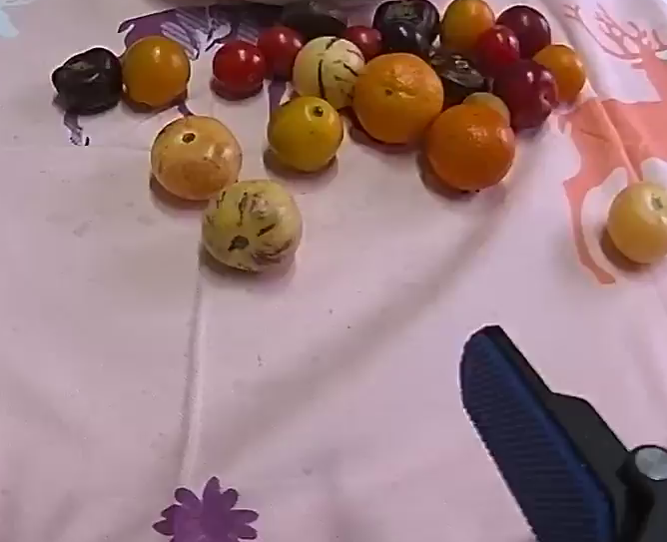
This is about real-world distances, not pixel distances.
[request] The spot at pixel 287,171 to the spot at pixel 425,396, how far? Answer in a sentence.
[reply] That's roughly 13.6 centimetres.
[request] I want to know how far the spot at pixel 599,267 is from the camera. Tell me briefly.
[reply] Maybe 29.3 centimetres.
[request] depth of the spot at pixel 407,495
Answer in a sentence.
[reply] Its depth is about 21.4 centimetres.
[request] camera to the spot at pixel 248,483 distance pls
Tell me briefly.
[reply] About 21.0 centimetres.
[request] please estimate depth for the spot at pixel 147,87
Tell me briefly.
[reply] Close to 31.0 centimetres.
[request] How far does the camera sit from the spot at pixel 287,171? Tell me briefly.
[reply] 30.8 centimetres, roughly.
